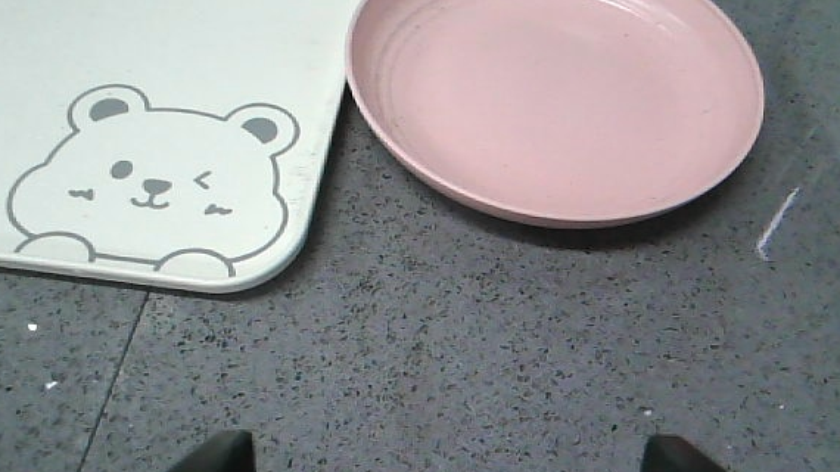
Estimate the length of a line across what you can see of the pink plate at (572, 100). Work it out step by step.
True size ≈ 18.7 cm
Opposite edges: (357, 100), (762, 100)
Apparent size = 762 − 357 = 405 px
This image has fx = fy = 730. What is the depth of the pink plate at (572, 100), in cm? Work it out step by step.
Depth = focal length × true size ÷ apparent size = 730 × 18.7 ÷ 405 = 33.7 cm
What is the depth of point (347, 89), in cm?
36.1
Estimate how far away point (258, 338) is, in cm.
28.7
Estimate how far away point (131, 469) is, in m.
0.26
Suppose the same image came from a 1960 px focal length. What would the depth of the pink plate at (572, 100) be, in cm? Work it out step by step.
Depth = focal length × true size ÷ apparent size = 1960 × 18.7 ÷ 405 = 90.5 cm
